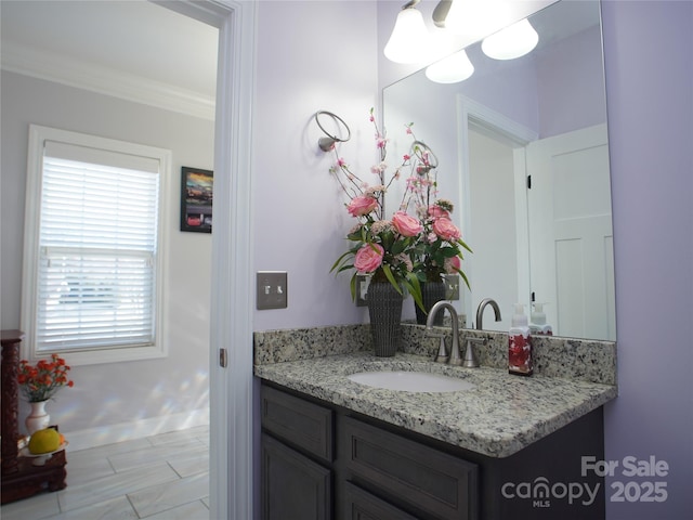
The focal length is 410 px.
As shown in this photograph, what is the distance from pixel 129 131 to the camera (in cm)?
312

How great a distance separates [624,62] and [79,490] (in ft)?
10.2

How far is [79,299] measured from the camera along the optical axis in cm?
290

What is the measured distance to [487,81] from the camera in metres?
1.42

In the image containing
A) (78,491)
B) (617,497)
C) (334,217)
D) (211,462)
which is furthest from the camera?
(78,491)

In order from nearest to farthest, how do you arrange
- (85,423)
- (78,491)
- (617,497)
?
(617,497), (78,491), (85,423)

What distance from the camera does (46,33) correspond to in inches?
98.5

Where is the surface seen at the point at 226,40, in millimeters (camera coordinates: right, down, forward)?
(-404, -740, 1369)

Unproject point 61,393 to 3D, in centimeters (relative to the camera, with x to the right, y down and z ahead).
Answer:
(-195, 91, 277)

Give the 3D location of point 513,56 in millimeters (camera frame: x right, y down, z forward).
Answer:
(555, -673, 1346)

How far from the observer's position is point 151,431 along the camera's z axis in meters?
3.12

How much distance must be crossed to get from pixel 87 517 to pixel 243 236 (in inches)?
70.5

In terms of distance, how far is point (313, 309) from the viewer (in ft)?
4.91

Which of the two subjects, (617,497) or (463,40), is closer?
(617,497)

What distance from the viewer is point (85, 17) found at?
2346mm

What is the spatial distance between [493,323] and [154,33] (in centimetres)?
259

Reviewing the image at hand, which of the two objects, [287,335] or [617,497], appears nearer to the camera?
[617,497]

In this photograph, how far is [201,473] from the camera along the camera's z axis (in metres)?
2.52

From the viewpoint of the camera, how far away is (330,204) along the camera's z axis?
157 centimetres

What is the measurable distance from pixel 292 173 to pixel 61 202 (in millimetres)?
2293

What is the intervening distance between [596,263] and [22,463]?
2.95 meters

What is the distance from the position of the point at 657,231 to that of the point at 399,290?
0.74 metres
